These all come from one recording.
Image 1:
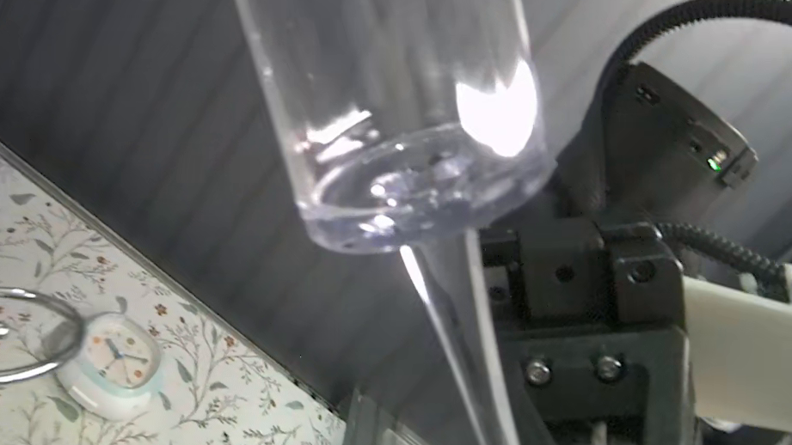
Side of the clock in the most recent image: left.
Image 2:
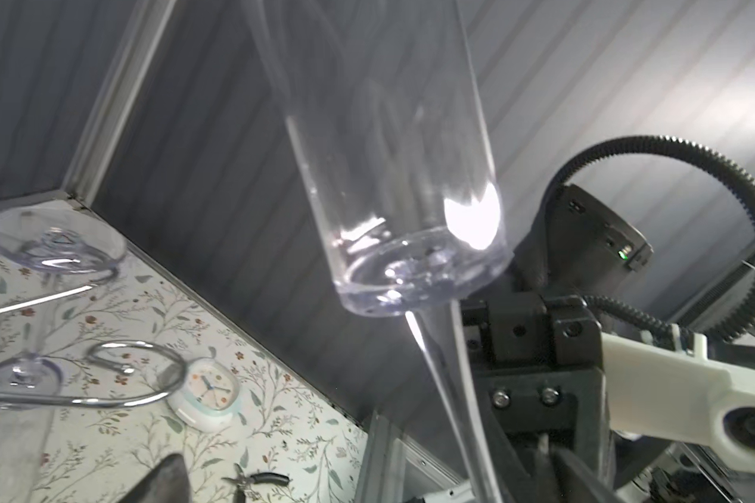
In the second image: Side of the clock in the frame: left.
